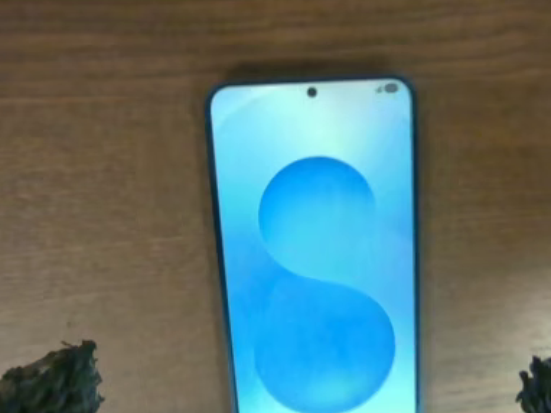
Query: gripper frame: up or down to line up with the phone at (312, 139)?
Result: up
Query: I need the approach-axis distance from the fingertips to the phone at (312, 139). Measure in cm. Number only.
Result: 9.2
